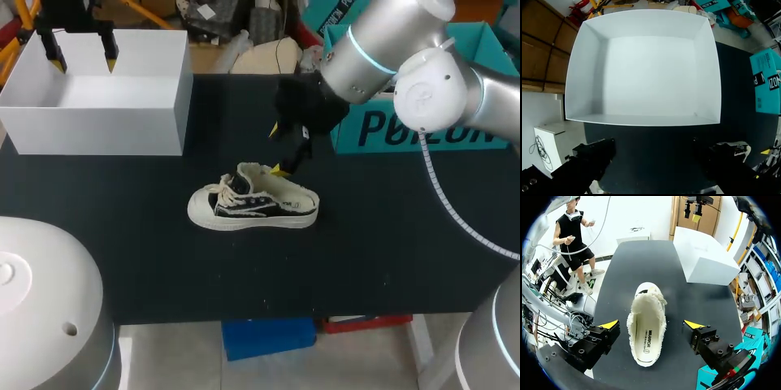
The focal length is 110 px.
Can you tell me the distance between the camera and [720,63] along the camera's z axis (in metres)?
0.35

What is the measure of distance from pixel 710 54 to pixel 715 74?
62 mm

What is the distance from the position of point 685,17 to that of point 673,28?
6.9 centimetres

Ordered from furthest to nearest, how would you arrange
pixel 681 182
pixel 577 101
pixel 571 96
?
pixel 681 182 > pixel 577 101 > pixel 571 96

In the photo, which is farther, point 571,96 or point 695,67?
point 695,67

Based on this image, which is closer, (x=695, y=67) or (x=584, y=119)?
(x=584, y=119)

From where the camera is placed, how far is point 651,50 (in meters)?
0.35

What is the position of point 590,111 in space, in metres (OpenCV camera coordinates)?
(-0.215, 0.046, 0.331)

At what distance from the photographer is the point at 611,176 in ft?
1.09

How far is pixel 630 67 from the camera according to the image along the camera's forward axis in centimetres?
35.0

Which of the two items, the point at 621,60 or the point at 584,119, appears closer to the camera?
the point at 584,119

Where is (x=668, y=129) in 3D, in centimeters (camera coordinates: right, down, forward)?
(5.6, 10.6, 33.9)

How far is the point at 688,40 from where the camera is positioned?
352 millimetres

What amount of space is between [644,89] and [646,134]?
151 millimetres

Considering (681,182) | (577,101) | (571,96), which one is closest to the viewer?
(571,96)

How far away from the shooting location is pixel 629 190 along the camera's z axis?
0.33 metres

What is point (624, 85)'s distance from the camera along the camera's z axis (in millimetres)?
347

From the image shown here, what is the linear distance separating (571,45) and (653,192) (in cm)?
126.6

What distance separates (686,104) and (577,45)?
395 millimetres

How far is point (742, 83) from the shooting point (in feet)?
1.12

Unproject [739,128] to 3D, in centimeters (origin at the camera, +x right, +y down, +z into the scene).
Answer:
(38.6, 12.9, 33.3)

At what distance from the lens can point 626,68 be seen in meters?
0.35

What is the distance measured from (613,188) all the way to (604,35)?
0.65 m
